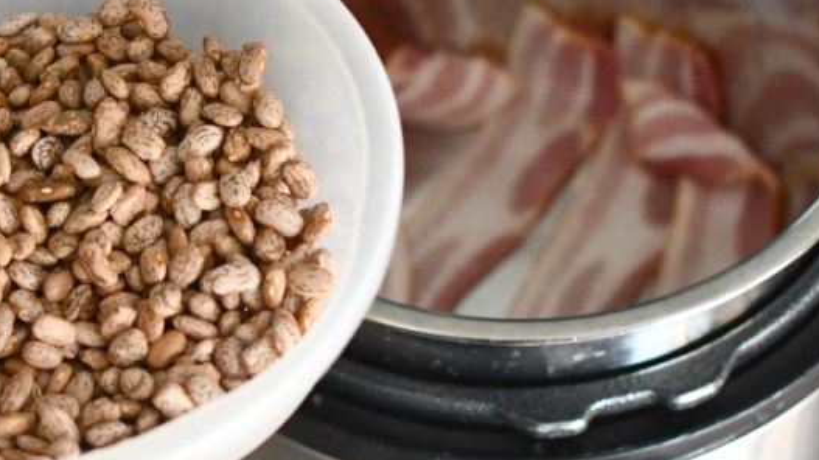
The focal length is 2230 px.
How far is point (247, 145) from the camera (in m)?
0.639
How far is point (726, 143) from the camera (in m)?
0.869
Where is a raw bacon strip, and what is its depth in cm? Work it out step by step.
Position in the image: (513, 159)
Edge pixels: (421, 305), (589, 38)
Size in pixels = √((589 - 421)² + (305 - 38)²) = 315 px
Physical size ≈ 12.9 cm
Distance = focal length · physical size / size in pixels = 2230 · 12.9 / 315 = 91.3 cm
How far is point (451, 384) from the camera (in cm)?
65.9
